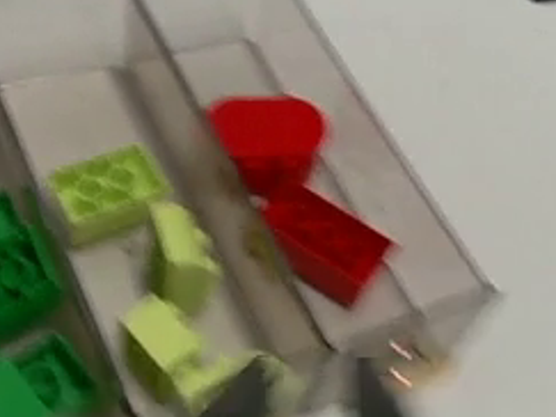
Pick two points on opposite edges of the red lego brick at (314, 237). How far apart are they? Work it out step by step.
True size ≈ 6.5 cm
Endpoints: (266, 205), (372, 277)
Apparent size = √((372 - 266)² + (277 - 205)²) = 128 px
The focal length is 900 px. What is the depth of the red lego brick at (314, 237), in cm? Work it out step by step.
Depth = focal length · true size / apparent size = 900 · 6.5 / 128 = 45.7 cm
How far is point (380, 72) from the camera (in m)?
0.527
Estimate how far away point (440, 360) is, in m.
0.415
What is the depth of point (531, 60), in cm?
55.9
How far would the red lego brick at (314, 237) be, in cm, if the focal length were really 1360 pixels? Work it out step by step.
Depth = focal length · true size / apparent size = 1360 · 6.5 / 128 = 69.1 cm
